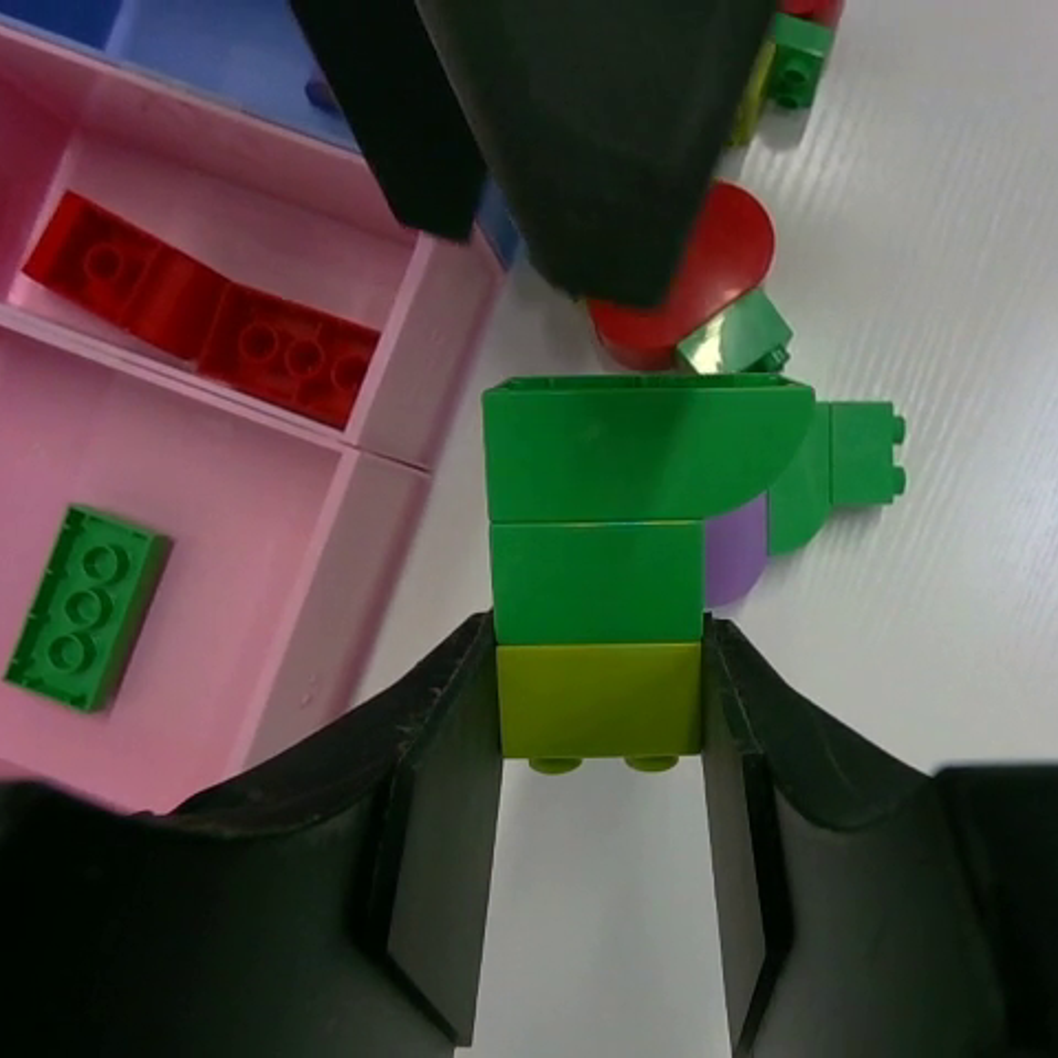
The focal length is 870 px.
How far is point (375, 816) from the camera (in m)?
0.07
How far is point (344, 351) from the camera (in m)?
0.28
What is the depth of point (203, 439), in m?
0.30
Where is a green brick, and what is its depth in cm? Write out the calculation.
Pixel: (84, 607)
Edge pixels: (54, 699), (122, 520)
Apparent span = √((122 − 54)² + (699 − 520)²) = 191 px
Physical span ≈ 6.4 cm
Depth = focal length × physical span / apparent span = 870 × 6.4 / 191 = 29.2 cm
